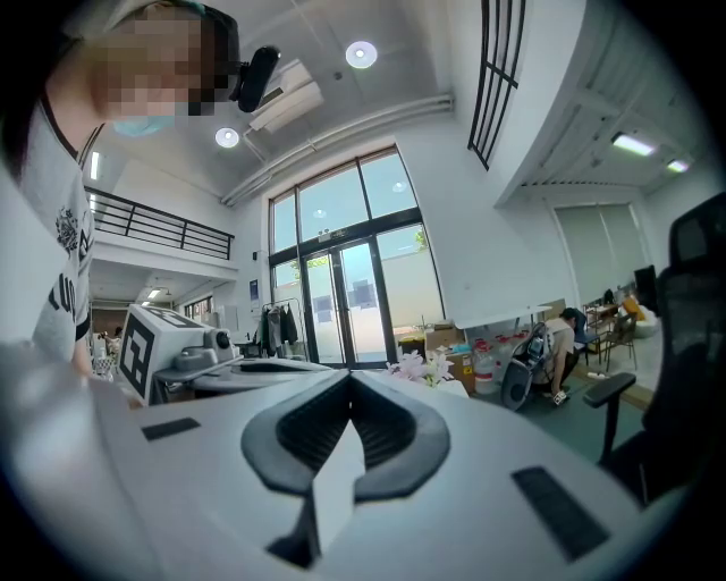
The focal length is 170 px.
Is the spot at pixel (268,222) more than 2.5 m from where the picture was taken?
Yes
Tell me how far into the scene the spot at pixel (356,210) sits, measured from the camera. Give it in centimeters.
Somewhere near 309.7 cm.
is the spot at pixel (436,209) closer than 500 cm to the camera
Yes
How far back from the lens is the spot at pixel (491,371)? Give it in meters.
It's roughly 1.388 m from the lens.
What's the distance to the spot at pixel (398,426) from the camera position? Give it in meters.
Depth: 0.061 m.
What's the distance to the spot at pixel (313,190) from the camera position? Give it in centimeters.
347.5 cm or so.
